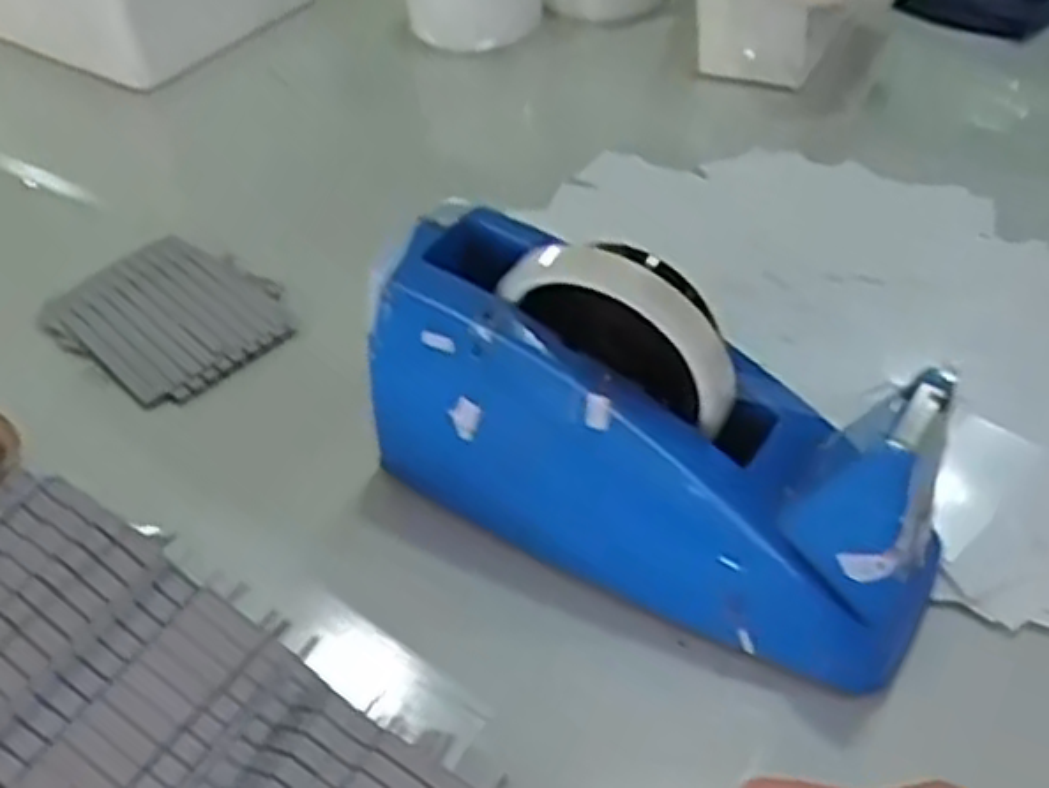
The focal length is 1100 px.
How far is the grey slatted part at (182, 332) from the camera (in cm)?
53.3
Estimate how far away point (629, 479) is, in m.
0.354
